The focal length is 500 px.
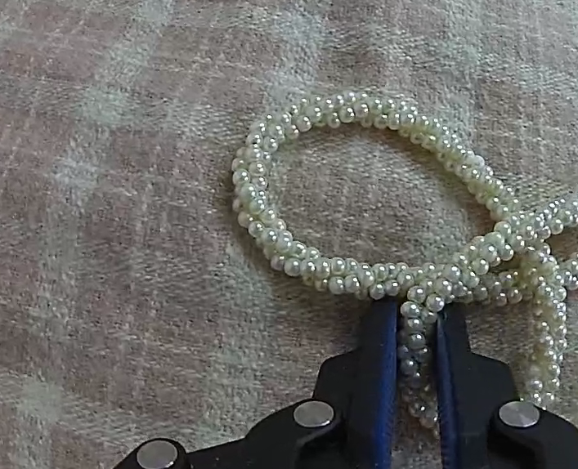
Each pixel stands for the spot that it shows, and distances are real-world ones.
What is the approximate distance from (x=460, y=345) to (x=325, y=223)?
0.150 feet

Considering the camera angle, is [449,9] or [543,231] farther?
[449,9]

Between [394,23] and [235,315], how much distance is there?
3.80 inches

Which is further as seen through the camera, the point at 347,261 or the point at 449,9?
the point at 449,9

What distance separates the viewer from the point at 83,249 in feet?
0.395

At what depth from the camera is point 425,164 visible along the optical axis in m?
0.129

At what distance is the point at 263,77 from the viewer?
134mm

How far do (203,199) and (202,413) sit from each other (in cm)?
5.1

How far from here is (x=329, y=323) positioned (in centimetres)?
11.7

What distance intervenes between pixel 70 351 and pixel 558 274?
0.411 feet

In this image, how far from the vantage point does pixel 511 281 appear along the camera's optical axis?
117mm

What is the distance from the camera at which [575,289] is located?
0.120 meters

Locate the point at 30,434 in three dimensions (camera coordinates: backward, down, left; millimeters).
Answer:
(-108, 50, 68)

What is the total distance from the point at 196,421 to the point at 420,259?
6.7 centimetres

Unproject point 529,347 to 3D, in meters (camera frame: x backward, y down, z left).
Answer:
(-0.115, 0.030, -0.059)

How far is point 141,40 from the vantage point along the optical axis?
0.137 metres

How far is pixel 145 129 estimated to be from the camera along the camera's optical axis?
0.423ft

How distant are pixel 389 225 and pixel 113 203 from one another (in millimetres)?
70

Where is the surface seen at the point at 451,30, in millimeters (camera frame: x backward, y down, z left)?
(-141, -63, -49)

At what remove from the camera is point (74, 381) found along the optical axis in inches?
4.42
